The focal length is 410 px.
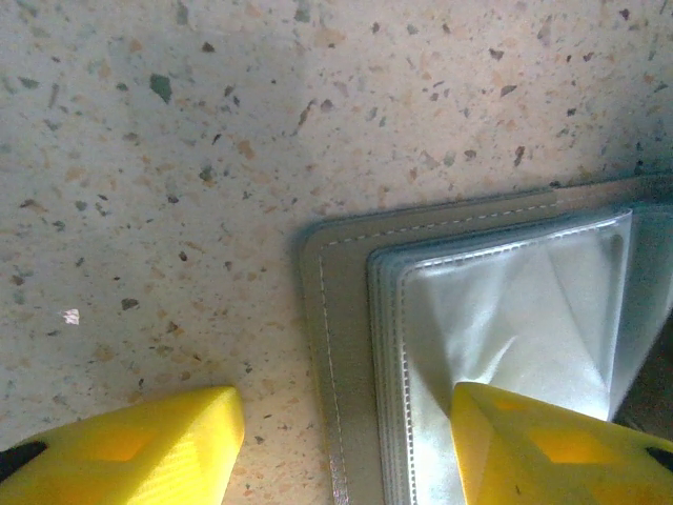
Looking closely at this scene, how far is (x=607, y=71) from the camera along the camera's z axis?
0.292 ft

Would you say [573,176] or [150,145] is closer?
[150,145]

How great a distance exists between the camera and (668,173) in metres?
0.102

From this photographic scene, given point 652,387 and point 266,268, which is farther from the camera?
point 652,387

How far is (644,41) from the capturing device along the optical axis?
0.089m

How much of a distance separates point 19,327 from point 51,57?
0.156 ft

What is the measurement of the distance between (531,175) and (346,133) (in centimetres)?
4.5

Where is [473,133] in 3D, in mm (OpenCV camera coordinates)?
(29, -25, 85)

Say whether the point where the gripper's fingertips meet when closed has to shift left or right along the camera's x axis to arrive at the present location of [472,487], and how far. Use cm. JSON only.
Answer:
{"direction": "right", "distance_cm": 2.5}

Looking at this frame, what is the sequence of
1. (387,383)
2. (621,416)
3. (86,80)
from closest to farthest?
(86,80)
(387,383)
(621,416)

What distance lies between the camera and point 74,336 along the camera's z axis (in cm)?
7.7

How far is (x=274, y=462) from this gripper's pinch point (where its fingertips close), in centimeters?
2.4

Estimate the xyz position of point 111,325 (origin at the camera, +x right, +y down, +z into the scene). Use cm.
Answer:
(-4.3, 1.4, 7.8)

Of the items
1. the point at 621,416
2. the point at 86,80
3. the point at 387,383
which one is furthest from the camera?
the point at 621,416

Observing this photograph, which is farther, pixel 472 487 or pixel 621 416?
pixel 621 416

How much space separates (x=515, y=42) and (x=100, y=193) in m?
0.084

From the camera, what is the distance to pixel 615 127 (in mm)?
94

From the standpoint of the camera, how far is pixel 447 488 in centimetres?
10.1

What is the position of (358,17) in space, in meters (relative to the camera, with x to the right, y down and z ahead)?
(0.004, -0.042, 0.073)

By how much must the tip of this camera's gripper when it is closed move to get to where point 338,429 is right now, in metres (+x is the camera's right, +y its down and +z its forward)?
(-0.001, 0.008, 0.004)

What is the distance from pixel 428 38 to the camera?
0.252ft

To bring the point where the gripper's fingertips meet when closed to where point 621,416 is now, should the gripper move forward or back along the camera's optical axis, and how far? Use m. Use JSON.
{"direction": "forward", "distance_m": 0.018}

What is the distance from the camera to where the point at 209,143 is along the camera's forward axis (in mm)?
73

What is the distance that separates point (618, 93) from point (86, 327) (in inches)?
4.84

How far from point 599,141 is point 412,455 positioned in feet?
0.277

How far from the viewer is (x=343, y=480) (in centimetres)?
10.4
